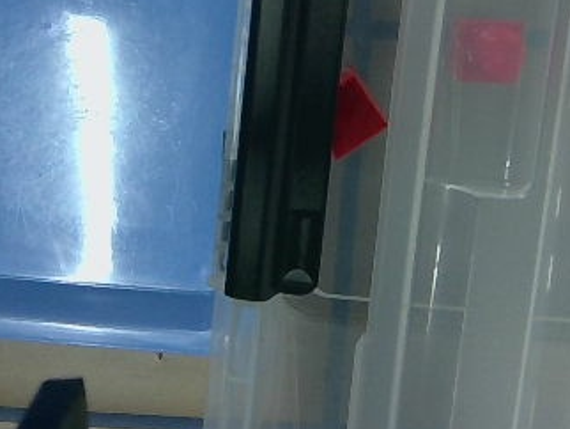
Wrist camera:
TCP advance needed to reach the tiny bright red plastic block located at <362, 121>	9.3 inches
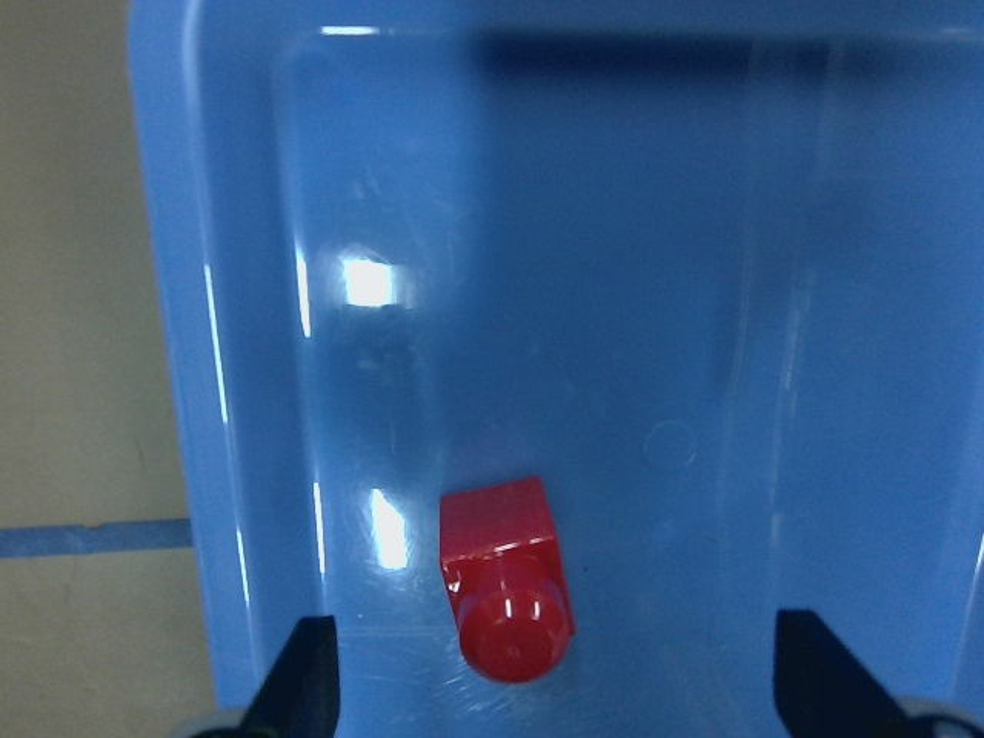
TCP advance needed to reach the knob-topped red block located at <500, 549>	0.9 inches
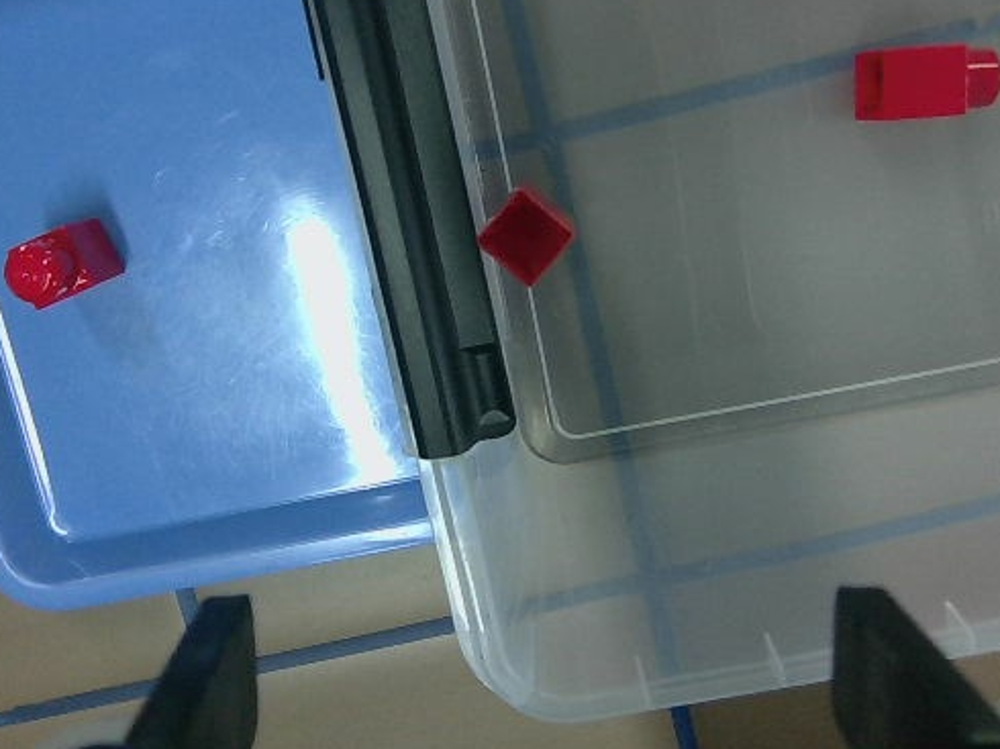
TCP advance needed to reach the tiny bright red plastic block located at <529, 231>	9.8 inches
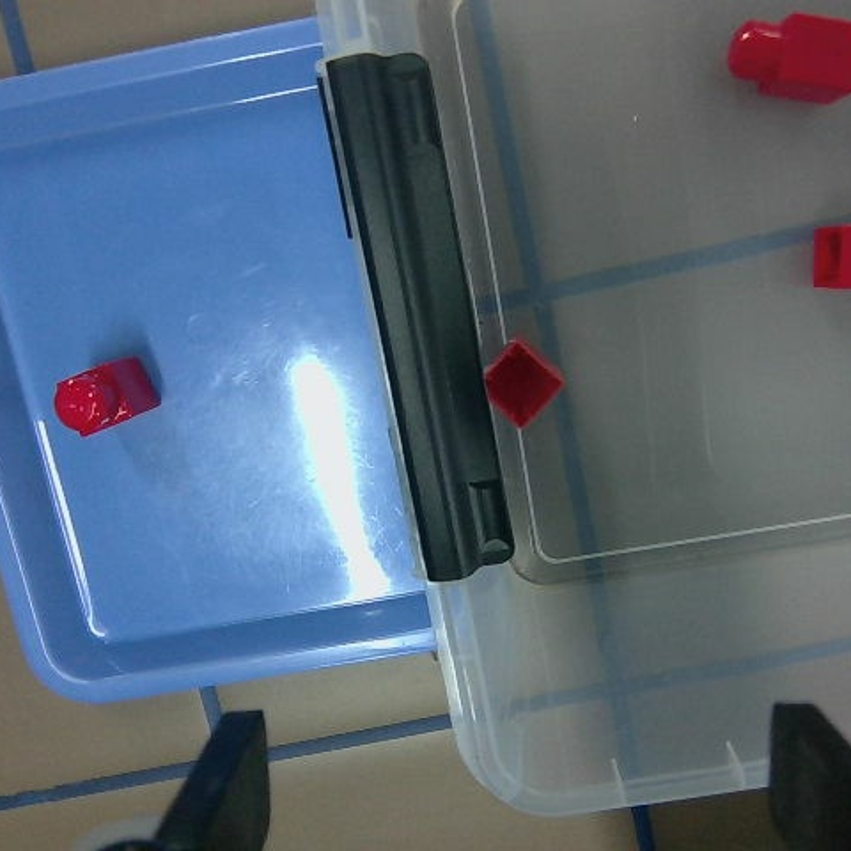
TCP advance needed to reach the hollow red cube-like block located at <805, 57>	9.9 inches
